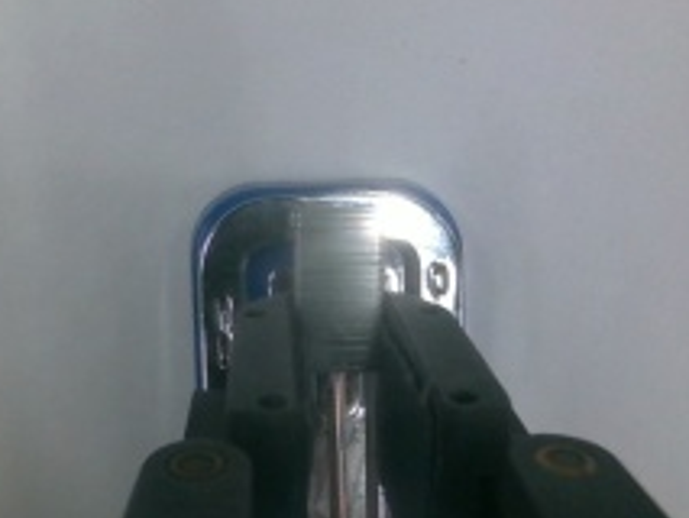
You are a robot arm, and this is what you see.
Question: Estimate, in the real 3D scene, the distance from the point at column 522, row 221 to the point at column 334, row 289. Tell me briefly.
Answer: About 71 millimeters apart.

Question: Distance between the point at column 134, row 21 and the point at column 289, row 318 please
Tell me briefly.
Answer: Roughly 90 millimeters.

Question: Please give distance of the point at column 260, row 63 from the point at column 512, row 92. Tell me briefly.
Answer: 55 millimeters

